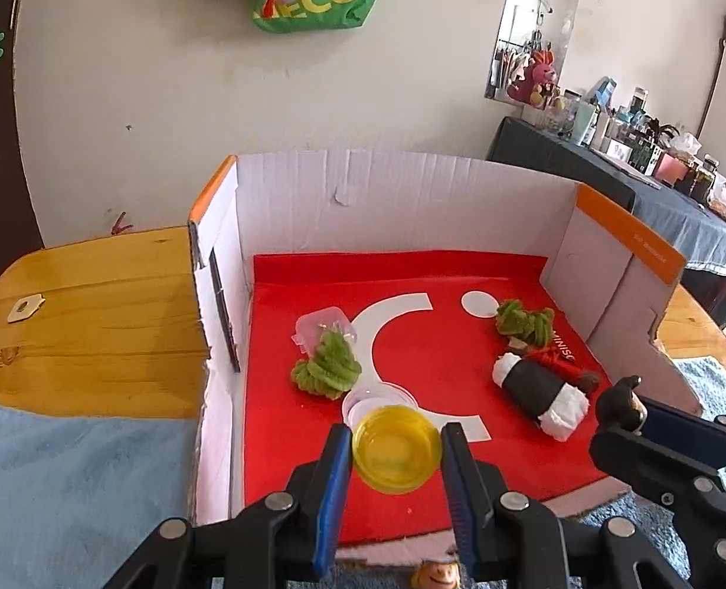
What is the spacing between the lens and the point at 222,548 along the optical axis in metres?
0.061

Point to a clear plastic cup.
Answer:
(321,325)

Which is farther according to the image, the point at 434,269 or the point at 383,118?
the point at 383,118

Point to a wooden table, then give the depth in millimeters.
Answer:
(99, 311), 262 millimeters

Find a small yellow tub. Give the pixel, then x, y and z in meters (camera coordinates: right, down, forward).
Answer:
(396, 450), at (0.010, 0.051, 0.110)

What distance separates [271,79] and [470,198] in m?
1.019

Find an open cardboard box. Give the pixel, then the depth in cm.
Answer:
(395, 198), 26.4 cm

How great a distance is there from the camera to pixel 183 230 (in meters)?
0.371

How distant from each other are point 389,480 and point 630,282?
9.10 inches

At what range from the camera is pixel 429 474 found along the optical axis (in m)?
0.106

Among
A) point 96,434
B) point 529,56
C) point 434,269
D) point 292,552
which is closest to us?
point 292,552

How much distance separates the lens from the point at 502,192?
0.883ft

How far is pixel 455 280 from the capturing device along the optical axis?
30.5cm

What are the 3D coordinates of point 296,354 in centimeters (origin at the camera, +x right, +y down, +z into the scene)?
(-4.3, 3.8, 22.8)

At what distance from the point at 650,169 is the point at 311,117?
48.60 inches

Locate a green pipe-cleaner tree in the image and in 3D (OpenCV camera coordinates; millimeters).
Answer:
(327, 369), at (-20, 41, 195)

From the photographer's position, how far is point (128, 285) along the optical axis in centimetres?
29.1

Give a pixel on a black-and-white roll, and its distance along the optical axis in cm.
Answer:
(540,397), 18.9 cm

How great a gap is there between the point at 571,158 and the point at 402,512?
102.7 cm

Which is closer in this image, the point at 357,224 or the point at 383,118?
the point at 357,224

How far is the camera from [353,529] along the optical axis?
5.37 inches

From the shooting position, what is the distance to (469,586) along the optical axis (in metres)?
0.120

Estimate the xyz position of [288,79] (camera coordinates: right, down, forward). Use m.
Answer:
(-0.247, -0.693, 0.999)
